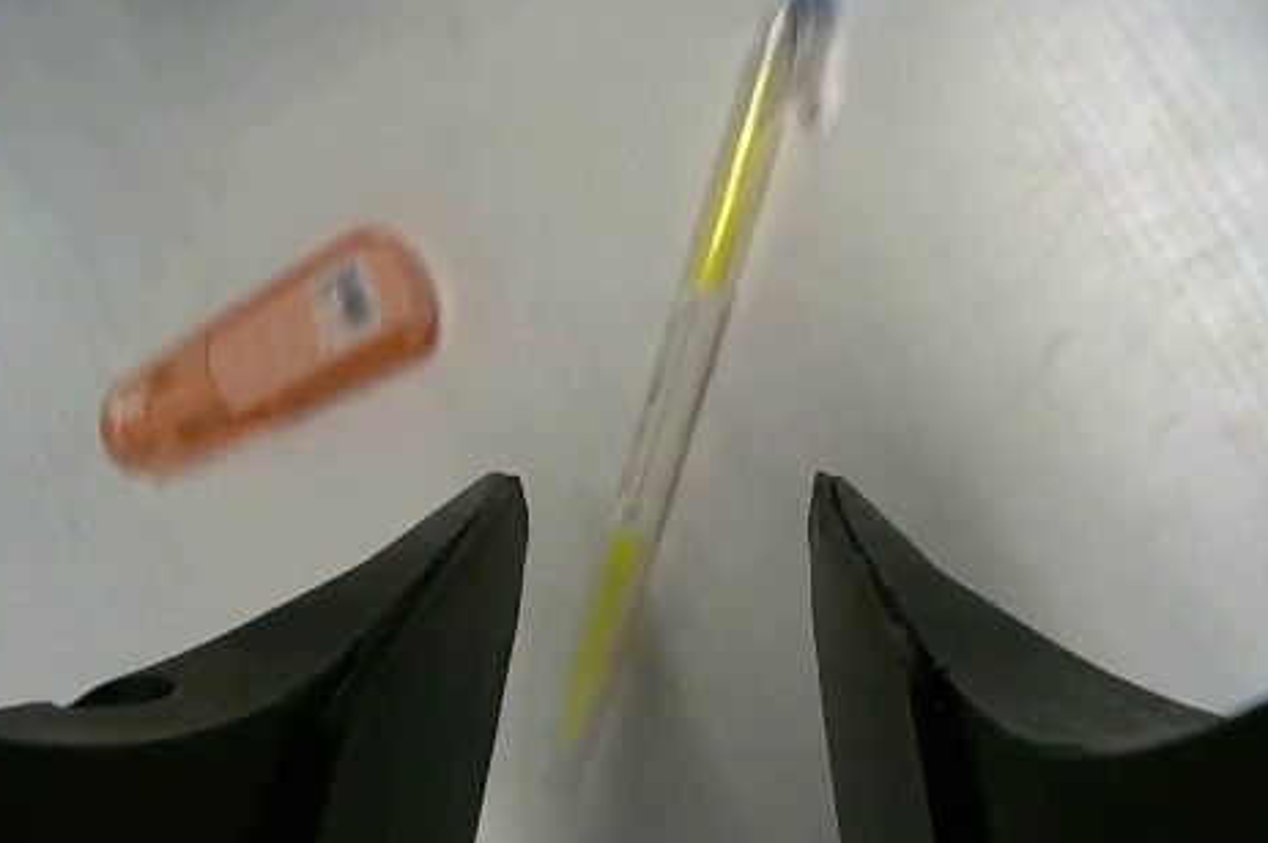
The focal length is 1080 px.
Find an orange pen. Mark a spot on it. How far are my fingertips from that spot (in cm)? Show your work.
Where the fingertips would meet: at (664, 502), depth: about 14.9 cm
Orange pen: at (354, 313), depth: about 21.5 cm
Forward = object depth - fingertip depth = 21.5 - 14.9 = 6.6 cm
Right of the fingertips: about -6.5 cm
Down from the fingertips: about -3.1 cm
Distance = sqrt(forward^2 + right^2 + down^2) = sqrt(6.6^2 + (-6.5)^2 + (-3.1)^2) = 9.8 cm
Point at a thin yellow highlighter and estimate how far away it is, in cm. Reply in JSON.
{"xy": [743, 173], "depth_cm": 20.4}
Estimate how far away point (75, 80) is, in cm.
25.2
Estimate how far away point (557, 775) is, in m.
0.215
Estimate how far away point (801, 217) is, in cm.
20.1
